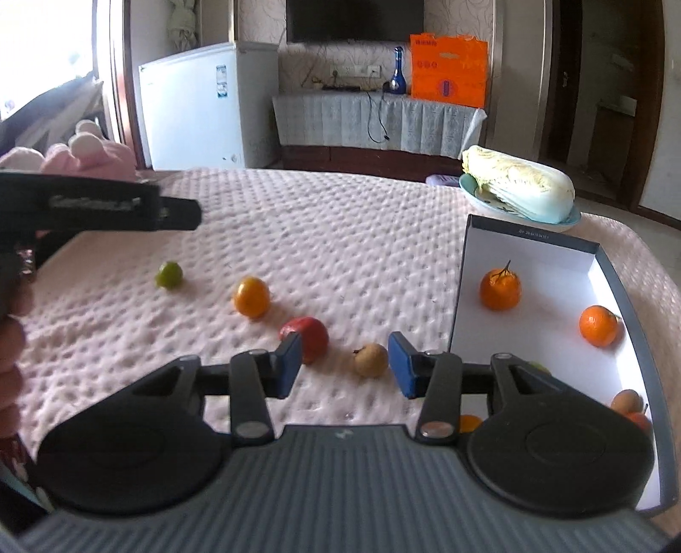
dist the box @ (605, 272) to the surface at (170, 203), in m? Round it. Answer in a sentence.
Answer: The estimated distance from the surface at (170, 203) to the box @ (605, 272) is 0.40 m.
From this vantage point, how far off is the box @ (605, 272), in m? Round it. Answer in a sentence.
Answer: The picture puts the box @ (605, 272) at a depth of 0.26 m.
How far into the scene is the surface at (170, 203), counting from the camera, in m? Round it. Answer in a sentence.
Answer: The surface at (170, 203) appears at a camera distance of 0.16 m.
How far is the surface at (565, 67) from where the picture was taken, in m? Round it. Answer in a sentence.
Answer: The surface at (565, 67) appears at a camera distance of 2.17 m.
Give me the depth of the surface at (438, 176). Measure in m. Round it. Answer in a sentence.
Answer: In camera coordinates, the surface at (438, 176) has a depth of 1.67 m.
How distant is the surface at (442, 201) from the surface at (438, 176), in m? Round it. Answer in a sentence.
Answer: Between the surface at (438, 176) and the surface at (442, 201), the distance is 1.32 m.
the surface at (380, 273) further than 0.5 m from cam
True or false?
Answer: False
